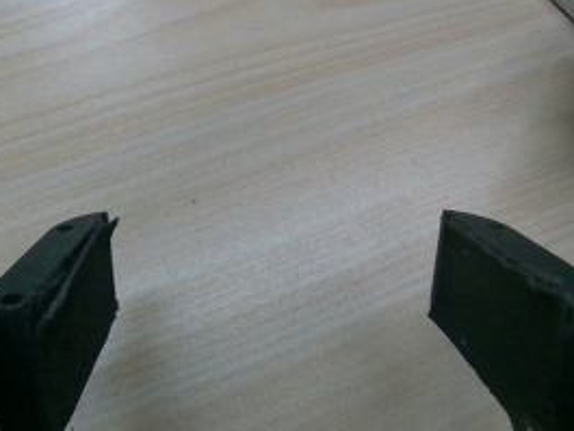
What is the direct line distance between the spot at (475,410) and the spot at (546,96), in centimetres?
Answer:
10.5 centimetres
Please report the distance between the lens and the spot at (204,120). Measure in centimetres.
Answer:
14.3 centimetres
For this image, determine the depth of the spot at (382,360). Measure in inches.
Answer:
4.7 inches
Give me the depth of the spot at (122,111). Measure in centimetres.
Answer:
14.1 centimetres
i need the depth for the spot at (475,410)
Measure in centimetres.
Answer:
11.6 centimetres
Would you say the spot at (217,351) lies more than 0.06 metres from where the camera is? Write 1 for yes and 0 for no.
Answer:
1
